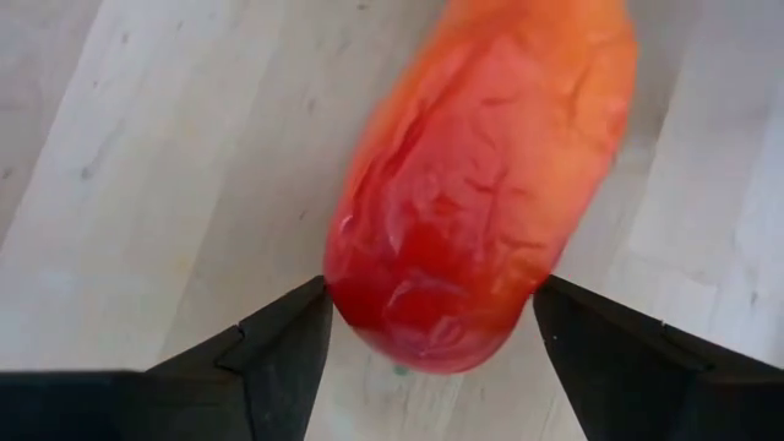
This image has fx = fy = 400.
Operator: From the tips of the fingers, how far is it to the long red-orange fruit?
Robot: 45 millimetres
